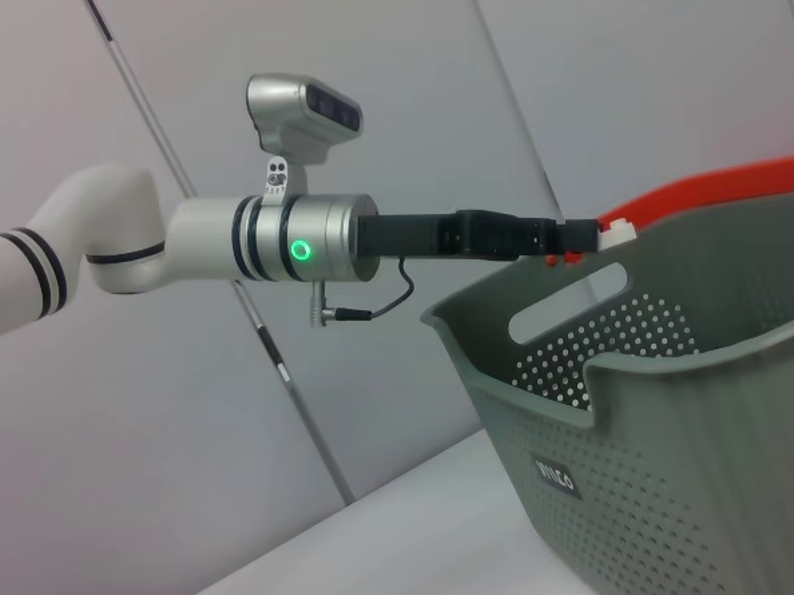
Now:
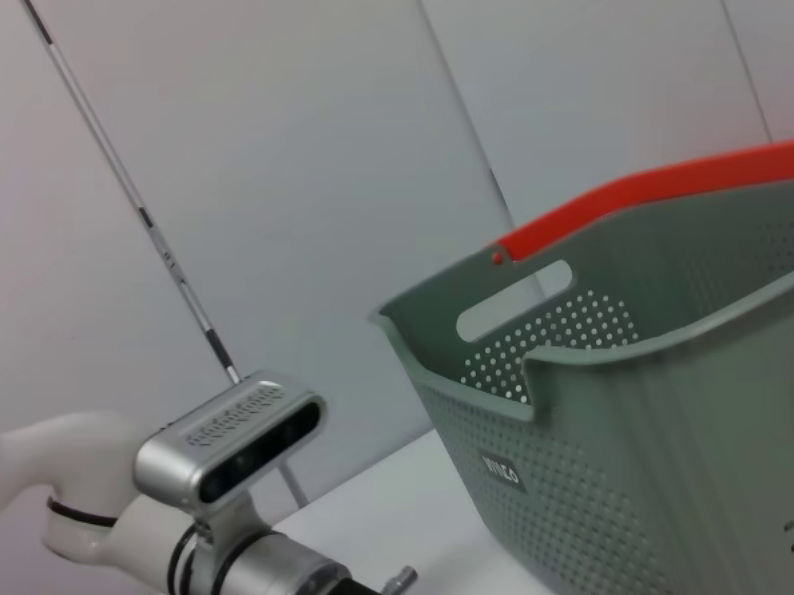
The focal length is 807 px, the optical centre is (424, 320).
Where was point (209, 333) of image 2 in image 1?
[260, 330]
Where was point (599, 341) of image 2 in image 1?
[654, 346]
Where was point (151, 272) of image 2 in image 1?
hidden
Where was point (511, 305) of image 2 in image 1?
[561, 307]
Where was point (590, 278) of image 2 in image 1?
[645, 282]
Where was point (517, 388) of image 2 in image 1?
[569, 391]
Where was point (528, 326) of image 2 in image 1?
[581, 329]
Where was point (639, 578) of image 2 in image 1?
[699, 591]
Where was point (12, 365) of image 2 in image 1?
[72, 359]
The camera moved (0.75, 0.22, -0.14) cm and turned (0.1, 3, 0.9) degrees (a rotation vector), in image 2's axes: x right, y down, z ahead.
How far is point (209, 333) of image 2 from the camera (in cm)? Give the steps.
In image 1: (260, 330)
Lens distortion: small
Without the rotation = (260, 330) rotated by (-0.1, -3, -0.9) degrees = (216, 334)
Disparity in x = 216 - 209 = 7 px, too small to triangulate
Depth by eye: about 84.1 cm
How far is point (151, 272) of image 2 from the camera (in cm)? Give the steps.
In image 1: hidden, so can't triangulate
Depth by eye: about 81.6 cm
